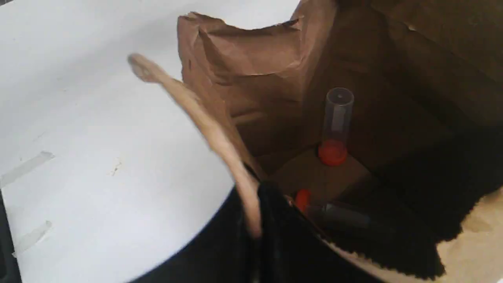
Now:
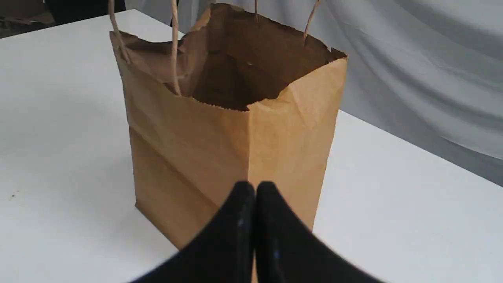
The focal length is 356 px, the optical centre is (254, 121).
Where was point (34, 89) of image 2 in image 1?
[136, 30]
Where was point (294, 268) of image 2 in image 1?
on the gripper
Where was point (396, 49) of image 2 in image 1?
out of view
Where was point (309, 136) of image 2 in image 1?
out of view
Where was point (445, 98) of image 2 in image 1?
out of view
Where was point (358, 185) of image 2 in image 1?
out of view
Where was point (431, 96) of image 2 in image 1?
out of view
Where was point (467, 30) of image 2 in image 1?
out of view
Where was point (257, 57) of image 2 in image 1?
[428, 21]
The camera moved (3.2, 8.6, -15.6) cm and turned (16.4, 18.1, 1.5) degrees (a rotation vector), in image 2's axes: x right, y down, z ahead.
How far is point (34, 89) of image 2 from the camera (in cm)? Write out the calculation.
Match in image 1: (136, 30)
Lens distortion: small
Corrected for the turn = (136, 30) rotated by (-16.4, -18.1, -1.5) degrees = (-4, 133)
Parallax in y = 133 - 89 = 44 px
Pixels from centre = 133 - 121 = 12 px
Depth = (focal length * move down - pixels from centre * move ahead) / parallax = (356 * 8.6 - 12 * (-15.6)) / 44 = (3061.6 - (-187.2)) / 44 = 3248.8 / 44 = 73.8 cm
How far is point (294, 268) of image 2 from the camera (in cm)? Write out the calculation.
Match in image 1: it moves with the camera, so can't triangulate
Estimated depth ≈ 6.5 cm
